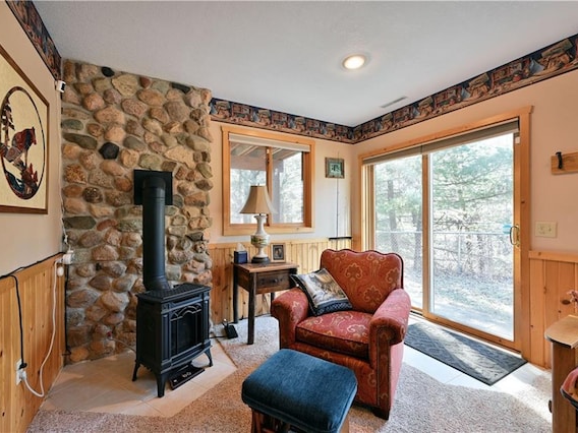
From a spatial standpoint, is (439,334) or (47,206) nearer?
(47,206)

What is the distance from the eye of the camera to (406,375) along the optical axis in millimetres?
2047

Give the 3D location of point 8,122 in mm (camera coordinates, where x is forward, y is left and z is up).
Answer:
(1267, 1356, 455)

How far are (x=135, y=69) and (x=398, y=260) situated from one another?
110 inches

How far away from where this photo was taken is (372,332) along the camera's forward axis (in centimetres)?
162

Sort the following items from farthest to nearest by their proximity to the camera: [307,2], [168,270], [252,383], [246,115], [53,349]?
[246,115] > [168,270] > [53,349] > [307,2] > [252,383]

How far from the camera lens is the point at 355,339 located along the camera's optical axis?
1720 mm

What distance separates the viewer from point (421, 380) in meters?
1.99

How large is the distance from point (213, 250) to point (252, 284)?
66 centimetres

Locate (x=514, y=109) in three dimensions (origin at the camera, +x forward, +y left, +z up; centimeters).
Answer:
(231, -190, 91)

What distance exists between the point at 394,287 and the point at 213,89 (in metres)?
2.53

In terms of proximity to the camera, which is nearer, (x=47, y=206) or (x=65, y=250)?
(x=47, y=206)

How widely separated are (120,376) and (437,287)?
10.3 ft

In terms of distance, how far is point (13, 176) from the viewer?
4.31ft

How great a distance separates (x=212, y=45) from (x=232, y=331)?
8.30ft

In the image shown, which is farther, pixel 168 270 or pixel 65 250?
pixel 168 270

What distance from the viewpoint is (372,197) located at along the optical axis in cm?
377

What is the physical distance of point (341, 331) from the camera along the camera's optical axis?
5.91ft

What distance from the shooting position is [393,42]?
6.46 feet

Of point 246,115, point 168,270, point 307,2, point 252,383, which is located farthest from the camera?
point 246,115

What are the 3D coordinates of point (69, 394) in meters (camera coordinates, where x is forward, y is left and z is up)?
(1.79, 1.49, -1.21)

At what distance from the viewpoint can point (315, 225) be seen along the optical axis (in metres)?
3.65

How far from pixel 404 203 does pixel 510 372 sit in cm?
188
